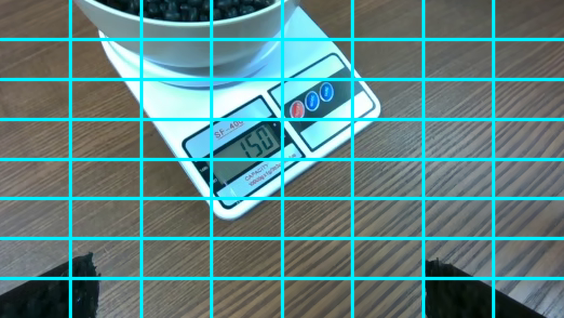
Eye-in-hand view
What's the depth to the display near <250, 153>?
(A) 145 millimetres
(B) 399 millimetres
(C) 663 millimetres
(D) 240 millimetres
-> (D)
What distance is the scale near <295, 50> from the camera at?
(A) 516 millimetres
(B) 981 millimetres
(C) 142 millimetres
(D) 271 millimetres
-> (D)
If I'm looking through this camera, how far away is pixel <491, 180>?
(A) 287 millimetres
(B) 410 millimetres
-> (A)
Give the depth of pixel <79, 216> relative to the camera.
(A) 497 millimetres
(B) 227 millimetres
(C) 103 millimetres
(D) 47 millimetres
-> (B)
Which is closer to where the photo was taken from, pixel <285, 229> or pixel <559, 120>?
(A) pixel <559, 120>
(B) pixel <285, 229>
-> (B)
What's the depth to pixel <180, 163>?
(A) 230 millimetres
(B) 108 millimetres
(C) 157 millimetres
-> (A)
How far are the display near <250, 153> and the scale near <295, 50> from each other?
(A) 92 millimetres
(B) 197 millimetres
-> (A)
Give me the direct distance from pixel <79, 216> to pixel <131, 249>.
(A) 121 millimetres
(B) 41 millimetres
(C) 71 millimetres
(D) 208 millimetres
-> (B)
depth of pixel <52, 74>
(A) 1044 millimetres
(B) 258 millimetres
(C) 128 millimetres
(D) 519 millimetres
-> (B)
